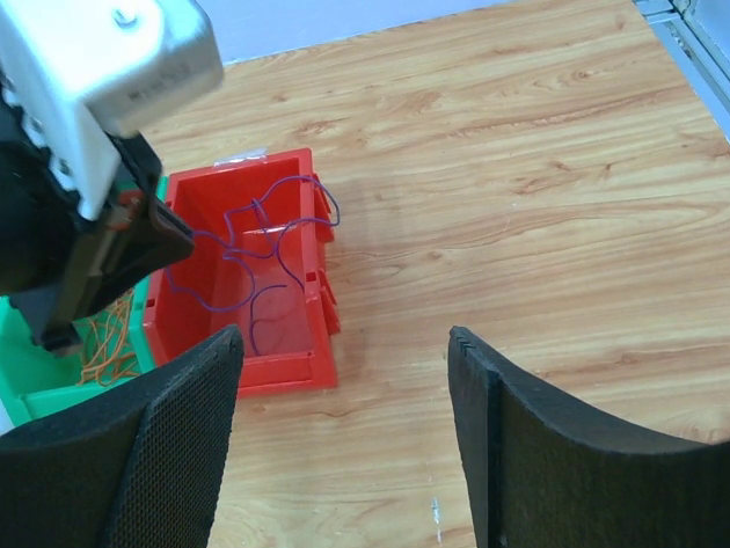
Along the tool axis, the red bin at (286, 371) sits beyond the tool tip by 8.8cm.
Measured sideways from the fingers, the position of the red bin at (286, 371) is 4.8cm to the left.
